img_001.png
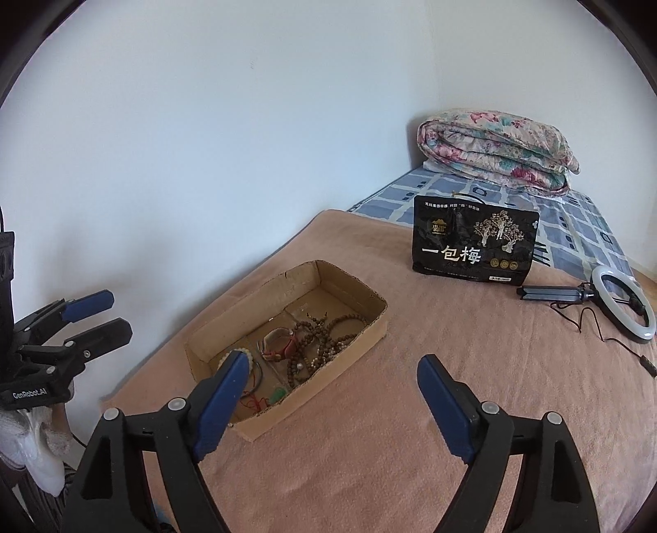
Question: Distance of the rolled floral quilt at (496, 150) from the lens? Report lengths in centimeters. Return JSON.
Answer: {"estimate_cm": 76.4}

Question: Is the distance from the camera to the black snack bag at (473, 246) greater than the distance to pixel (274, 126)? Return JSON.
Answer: {"estimate": false}

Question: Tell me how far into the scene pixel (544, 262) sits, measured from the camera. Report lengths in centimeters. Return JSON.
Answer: {"estimate_cm": 44.7}

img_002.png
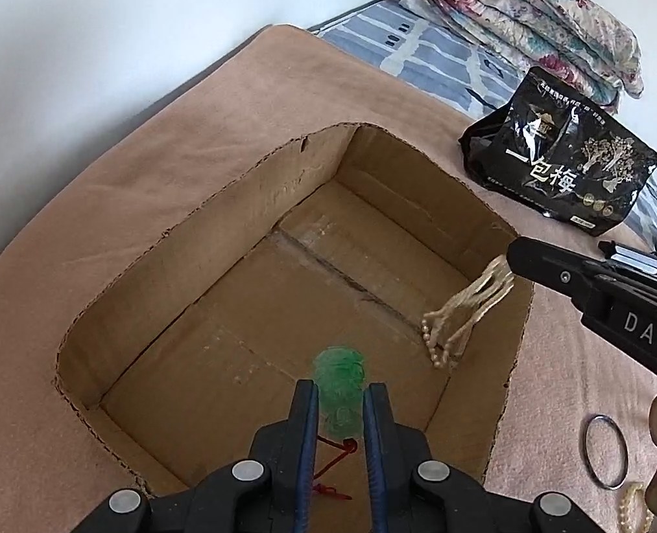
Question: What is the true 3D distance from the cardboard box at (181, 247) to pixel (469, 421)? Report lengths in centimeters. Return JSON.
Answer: {"estimate_cm": 17.2}

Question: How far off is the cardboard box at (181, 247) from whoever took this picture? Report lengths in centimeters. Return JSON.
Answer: {"estimate_cm": 18.5}

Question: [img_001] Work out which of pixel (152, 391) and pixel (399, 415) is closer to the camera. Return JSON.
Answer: {"estimate": "pixel (399, 415)"}

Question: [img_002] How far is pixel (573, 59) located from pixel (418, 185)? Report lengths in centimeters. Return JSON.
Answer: {"estimate_cm": 98.8}

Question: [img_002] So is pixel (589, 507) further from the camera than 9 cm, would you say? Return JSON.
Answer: {"estimate": true}

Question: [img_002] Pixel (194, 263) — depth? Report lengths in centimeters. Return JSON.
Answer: {"estimate_cm": 20.0}

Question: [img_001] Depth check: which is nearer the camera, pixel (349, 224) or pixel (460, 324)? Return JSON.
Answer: {"estimate": "pixel (460, 324)"}

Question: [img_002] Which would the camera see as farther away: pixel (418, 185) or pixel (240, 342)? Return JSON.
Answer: {"estimate": "pixel (418, 185)"}

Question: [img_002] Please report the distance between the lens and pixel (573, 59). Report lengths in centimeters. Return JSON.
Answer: {"estimate_cm": 85.5}

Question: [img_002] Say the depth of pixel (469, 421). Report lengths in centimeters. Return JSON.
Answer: {"estimate_cm": 19.1}

